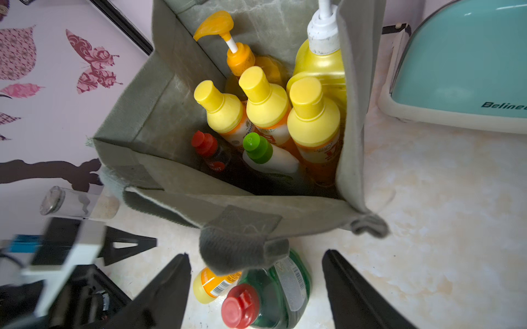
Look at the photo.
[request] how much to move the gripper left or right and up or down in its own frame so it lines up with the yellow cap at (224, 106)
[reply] Left 0.044 m, up 0.037 m.
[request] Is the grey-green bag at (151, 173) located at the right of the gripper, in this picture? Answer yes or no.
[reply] No.
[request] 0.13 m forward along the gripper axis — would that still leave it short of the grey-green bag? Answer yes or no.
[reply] No.
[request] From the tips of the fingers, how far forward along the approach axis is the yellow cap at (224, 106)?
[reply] Approx. 0.178 m.
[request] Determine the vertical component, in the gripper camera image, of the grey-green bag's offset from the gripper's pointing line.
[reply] Up 0.003 m.
